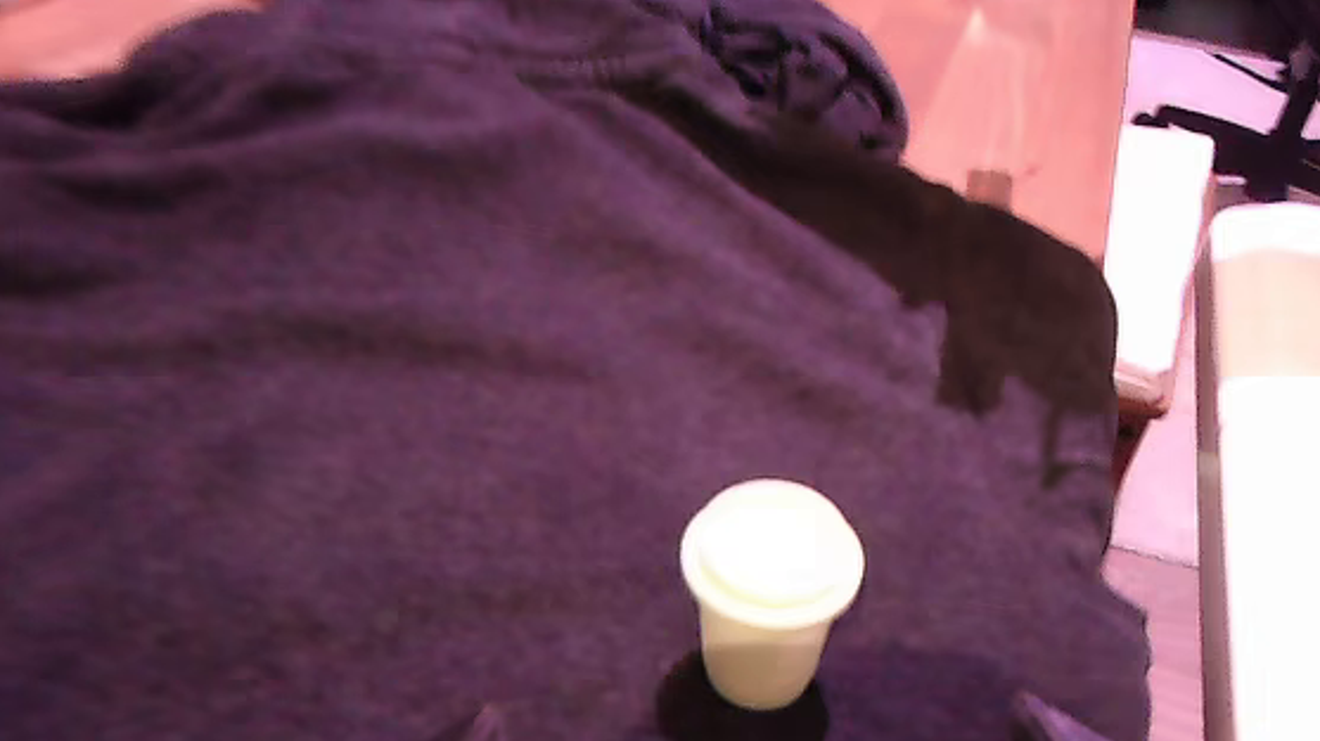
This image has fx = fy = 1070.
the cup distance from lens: 21.0 centimeters
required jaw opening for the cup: 3.4 centimeters
